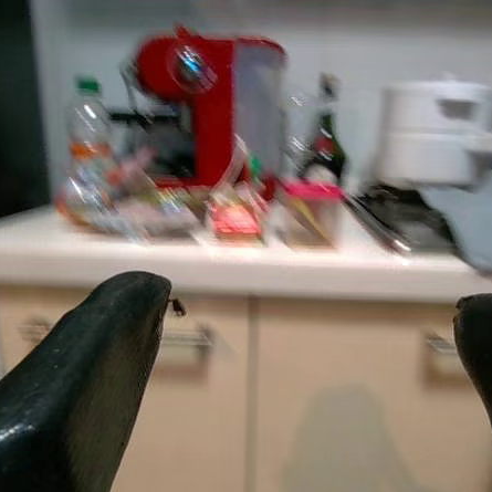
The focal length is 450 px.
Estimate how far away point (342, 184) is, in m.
0.872
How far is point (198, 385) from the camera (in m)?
0.525
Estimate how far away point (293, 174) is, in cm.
88.2
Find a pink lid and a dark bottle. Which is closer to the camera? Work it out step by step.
Pink lid: pixel (302, 190), depth ≈ 50.8 cm
Dark bottle: pixel (326, 154), depth ≈ 85.5 cm
Comparison: 50.8 < 85.5
Closer: pink lid
